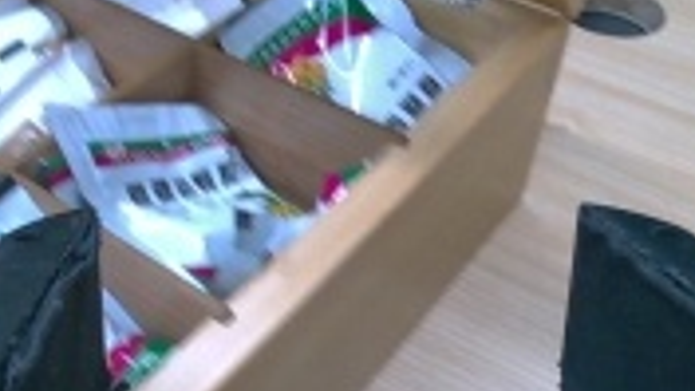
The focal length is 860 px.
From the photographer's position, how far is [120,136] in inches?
8.51

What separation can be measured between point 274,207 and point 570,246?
0.403ft

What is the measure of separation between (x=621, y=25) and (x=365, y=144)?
22.2 centimetres

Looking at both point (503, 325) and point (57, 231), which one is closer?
point (57, 231)

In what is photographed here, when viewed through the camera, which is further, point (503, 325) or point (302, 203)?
point (503, 325)

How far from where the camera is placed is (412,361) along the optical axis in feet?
0.859

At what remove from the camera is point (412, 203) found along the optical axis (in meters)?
0.213

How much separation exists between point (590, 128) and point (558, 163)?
27 millimetres

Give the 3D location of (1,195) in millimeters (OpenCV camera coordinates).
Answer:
(-81, 0, 194)

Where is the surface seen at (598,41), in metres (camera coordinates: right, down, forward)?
(0.110, -0.068, 0.392)

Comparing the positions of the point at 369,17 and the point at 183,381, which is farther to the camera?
the point at 369,17

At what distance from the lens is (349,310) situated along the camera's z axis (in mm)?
209

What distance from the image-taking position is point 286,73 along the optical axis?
0.260 m

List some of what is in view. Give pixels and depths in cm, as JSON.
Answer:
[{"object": "box wall", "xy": [357, 266], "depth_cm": 20.1}]

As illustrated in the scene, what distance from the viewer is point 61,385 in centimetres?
7.6

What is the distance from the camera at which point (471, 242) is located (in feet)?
0.929

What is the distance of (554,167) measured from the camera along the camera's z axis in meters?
0.329

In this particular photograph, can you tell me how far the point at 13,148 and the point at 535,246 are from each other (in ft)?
0.567
